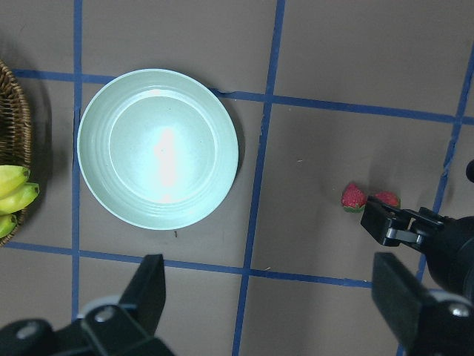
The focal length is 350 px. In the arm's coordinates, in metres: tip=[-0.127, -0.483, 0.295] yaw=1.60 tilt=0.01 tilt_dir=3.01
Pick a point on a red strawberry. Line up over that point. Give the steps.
Red strawberry: at (354, 199)
Going straight down, the gripper lands at: (256, 162)
Error right in the picture ≈ 0.121 m
Error up in the picture ≈ -0.046 m
Picture right, in the arm's axes = (cos(yaw), sin(yaw)) = (cos(1.60), sin(1.60)) = (-0.029, 1.000)
Picture up, in the arm's axes = (-sin(yaw), cos(yaw)) = (-1.000, -0.029)
Move = error right · picture right + error up · picture up = 0.121 · (-0.029, 1.000) + (-0.046) · (-1.000, -0.029) = (0.042, 0.122) m
Goal = tip + move = (-0.127, -0.483) + (0.042, 0.122) = (-0.085, -0.361) m
Distance to move = √(0.042² + 0.122²) = 0.129 m
Lined up to begin with (within 0.02 m)? 0.129 ≥ 0.02, so no
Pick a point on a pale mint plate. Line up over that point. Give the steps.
Pale mint plate: at (158, 147)
Going straight down, the gripper lands at: (256, 162)
Error right in the picture ≈ -0.124 m
Error up in the picture ≈ 0.022 m
Picture right, in the arm's axes = (cos(yaw), sin(yaw)) = (cos(1.60), sin(1.60)) = (-0.029, 1.000)
Picture up, in the arm's axes = (-sin(yaw), cos(yaw)) = (-1.000, -0.029)
Move = error right · picture right + error up · picture up = -0.124 · (-0.029, 1.000) + 0.022 · (-1.000, -0.029) = (-0.018, -0.125) m
Goal = tip + move = (-0.127, -0.483) + (-0.018, -0.125) = (-0.145, -0.608) m
Distance to move = √((-0.018)² + (-0.125)²) = 0.126 m
Lined up to begin with (within 0.02 m)? 0.126 ≥ 0.02, so no
